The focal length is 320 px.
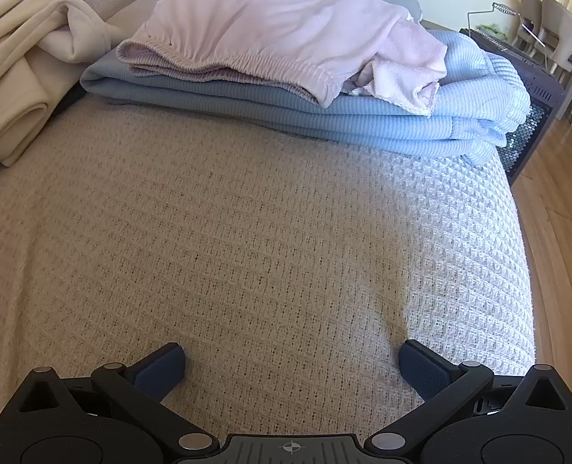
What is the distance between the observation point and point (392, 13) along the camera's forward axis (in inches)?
7.65

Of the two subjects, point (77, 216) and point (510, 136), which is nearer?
point (77, 216)

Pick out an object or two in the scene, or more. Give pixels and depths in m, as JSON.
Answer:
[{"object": "bed", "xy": [247, 226], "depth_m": 0.171}]

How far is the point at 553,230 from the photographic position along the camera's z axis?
0.82 metres

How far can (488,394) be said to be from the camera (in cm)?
6.9

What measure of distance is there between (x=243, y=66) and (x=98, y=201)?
0.12m

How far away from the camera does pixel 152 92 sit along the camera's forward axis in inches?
8.40

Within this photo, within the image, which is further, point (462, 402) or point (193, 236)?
point (193, 236)

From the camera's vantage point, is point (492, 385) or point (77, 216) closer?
point (492, 385)

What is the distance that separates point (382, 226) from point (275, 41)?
0.13 m

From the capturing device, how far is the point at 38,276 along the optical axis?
0.491 feet

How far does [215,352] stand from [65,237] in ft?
0.39

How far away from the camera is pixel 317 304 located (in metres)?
0.15

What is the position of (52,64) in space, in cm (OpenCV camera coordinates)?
(-21.2, -15.8, 21.2)

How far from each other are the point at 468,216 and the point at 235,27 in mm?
200

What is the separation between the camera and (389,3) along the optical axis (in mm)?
209

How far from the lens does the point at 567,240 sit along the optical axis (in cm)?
81.1

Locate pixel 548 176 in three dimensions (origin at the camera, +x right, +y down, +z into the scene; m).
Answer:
(1.117, -0.271, 1.055)
